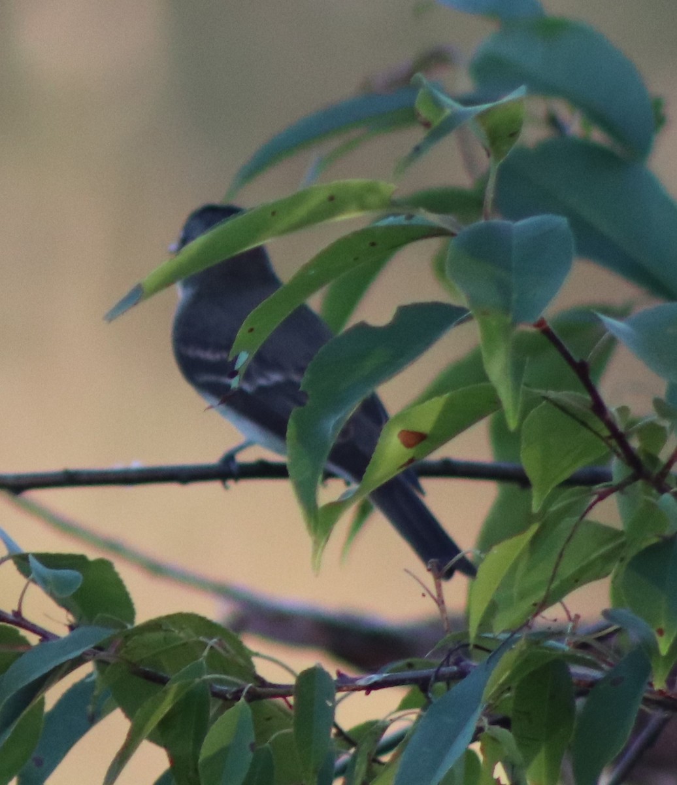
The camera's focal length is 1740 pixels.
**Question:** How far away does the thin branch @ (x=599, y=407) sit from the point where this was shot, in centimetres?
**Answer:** 53.1 centimetres

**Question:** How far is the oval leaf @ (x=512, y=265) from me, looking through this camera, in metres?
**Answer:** 0.497 metres

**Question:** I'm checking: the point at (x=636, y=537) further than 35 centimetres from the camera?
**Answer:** yes

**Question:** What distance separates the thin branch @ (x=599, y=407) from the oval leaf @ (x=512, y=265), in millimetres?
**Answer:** 61 millimetres

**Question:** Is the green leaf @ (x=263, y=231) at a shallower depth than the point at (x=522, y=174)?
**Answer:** yes

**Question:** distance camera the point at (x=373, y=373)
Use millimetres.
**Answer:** 528 millimetres

